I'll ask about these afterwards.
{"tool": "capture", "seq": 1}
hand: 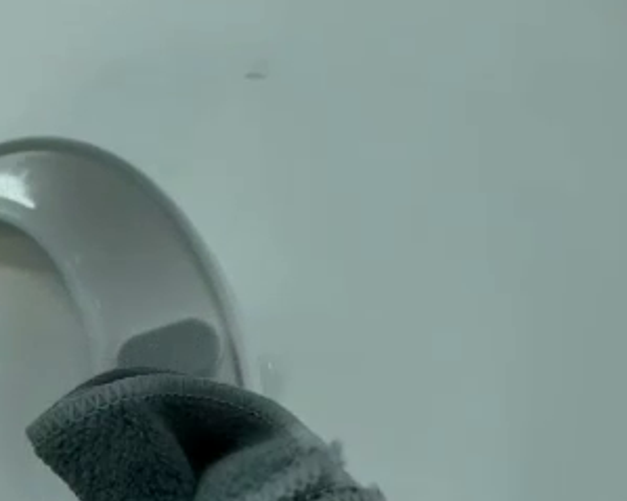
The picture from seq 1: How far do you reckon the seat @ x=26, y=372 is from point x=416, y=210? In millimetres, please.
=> 387 millimeters
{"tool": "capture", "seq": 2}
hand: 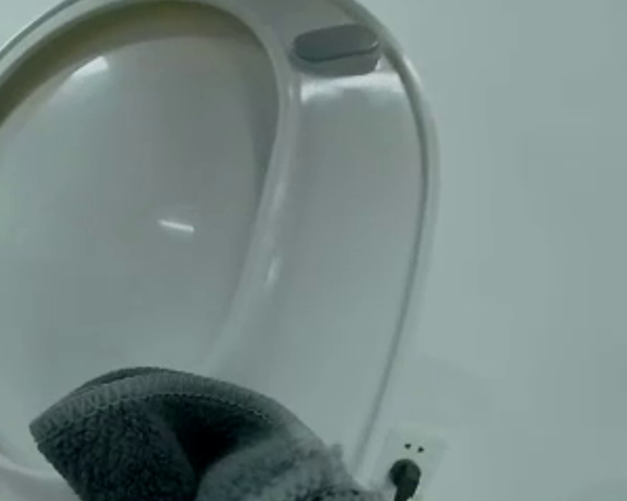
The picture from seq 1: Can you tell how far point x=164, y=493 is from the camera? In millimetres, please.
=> 60 millimeters
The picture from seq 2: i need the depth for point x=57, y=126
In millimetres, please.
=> 159 millimeters
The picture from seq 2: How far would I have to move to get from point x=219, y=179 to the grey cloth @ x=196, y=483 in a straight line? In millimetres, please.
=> 124 millimeters
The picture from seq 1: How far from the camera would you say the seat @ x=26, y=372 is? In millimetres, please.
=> 98 millimeters
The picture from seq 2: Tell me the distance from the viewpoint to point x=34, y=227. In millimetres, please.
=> 140 millimeters
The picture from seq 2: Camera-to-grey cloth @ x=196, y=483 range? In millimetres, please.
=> 66 millimeters
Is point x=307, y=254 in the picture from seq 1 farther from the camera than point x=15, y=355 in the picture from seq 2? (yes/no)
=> yes
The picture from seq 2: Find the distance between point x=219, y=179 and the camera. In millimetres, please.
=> 143 millimeters
